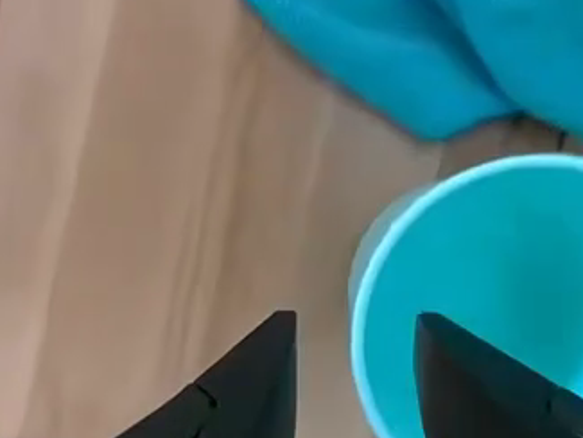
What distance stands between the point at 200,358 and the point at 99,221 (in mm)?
68

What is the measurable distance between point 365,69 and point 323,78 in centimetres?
2.1

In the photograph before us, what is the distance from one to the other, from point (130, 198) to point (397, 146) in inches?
4.25

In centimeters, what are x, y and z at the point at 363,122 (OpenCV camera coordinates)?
(2.8, -3.7, 22.8)

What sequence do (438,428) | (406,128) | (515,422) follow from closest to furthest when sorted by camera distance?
(515,422) → (438,428) → (406,128)

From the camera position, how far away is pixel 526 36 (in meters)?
0.19

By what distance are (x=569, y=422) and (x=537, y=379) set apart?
0.039 ft

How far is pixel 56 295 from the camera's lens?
23.8cm

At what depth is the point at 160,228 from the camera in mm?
234

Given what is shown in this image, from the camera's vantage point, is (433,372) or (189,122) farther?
(189,122)

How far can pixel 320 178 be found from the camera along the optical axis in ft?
0.75

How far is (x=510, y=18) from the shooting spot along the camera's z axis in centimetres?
18.9

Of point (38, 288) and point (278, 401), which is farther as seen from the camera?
point (38, 288)

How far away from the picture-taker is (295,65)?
0.754 ft

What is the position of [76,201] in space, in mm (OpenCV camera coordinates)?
(-86, -7, 237)

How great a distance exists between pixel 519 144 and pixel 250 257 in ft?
0.38

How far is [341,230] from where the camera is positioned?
0.23 meters

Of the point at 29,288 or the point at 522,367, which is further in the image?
the point at 29,288

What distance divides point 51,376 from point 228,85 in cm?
13.8

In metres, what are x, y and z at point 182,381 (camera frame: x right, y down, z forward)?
(-0.044, 0.066, 0.235)

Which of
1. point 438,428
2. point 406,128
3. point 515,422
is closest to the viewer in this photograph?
point 515,422

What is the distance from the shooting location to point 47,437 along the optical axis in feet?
0.78

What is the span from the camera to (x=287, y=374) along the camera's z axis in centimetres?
8.6
